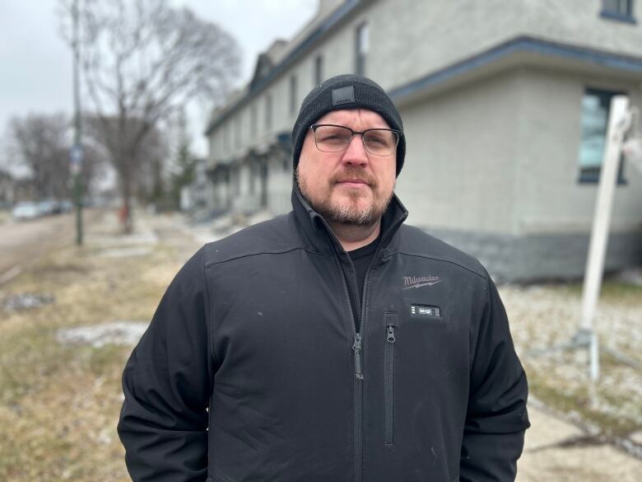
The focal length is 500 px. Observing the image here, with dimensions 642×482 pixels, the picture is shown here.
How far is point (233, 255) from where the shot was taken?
66.8 inches

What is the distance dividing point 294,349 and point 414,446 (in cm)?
49

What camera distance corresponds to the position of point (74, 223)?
37031 millimetres

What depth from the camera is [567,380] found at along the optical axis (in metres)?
4.88

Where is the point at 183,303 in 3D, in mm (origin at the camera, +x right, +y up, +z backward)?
(-449, -205, -1637)

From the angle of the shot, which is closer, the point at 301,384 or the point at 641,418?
the point at 301,384

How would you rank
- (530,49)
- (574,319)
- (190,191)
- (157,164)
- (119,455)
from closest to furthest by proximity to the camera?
(119,455)
(574,319)
(530,49)
(190,191)
(157,164)

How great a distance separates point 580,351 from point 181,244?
15390 millimetres

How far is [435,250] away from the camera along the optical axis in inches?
73.5

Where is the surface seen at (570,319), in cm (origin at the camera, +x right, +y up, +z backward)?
(350, -110, -700)

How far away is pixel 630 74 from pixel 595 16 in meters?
1.30

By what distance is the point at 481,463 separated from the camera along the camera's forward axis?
177 cm

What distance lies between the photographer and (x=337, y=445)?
152 centimetres

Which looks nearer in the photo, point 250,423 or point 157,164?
point 250,423

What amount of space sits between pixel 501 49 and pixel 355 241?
8.06m

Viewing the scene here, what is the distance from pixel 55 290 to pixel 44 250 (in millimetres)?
8993

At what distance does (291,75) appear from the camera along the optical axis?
21375 millimetres

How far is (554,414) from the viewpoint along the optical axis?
418 cm

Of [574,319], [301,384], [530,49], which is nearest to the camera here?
[301,384]

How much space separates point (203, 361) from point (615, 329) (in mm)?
6459

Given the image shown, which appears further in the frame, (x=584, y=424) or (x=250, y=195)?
(x=250, y=195)

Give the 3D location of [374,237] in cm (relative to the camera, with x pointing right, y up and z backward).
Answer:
(20, 1, -186)

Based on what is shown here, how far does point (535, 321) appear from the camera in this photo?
688 centimetres
